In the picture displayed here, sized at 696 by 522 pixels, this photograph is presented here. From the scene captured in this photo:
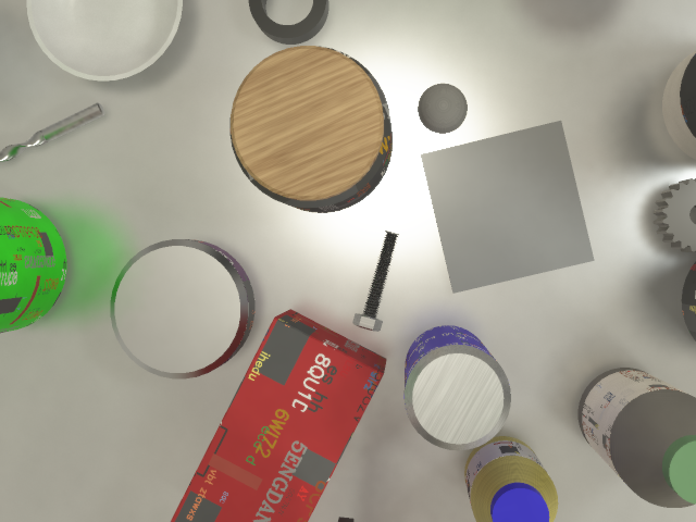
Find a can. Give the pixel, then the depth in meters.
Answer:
(182, 308), 0.599 meters

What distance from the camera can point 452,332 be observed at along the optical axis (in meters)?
0.57

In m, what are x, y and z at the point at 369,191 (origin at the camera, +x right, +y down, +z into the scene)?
(0.013, -0.042, 0.600)

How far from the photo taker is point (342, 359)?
0.55 meters

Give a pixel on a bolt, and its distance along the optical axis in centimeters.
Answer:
[377,286], 61.6 centimeters

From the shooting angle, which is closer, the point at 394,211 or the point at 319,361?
the point at 319,361

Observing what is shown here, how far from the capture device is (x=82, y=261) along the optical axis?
2.095 feet

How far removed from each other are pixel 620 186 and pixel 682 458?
0.692 feet

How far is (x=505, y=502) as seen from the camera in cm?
52.6

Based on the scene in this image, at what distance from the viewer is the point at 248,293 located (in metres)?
0.61

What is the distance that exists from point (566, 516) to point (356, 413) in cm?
16.8

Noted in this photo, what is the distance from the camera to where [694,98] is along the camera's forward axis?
548 millimetres

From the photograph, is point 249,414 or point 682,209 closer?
point 249,414

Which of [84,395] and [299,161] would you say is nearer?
[299,161]

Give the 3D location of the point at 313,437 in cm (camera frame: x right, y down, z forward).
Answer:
(-1.9, 9.8, 55.2)

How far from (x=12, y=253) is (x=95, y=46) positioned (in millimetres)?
159

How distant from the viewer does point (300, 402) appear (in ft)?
1.81

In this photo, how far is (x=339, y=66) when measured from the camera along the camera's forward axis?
0.52m

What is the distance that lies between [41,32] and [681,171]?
40.5 centimetres
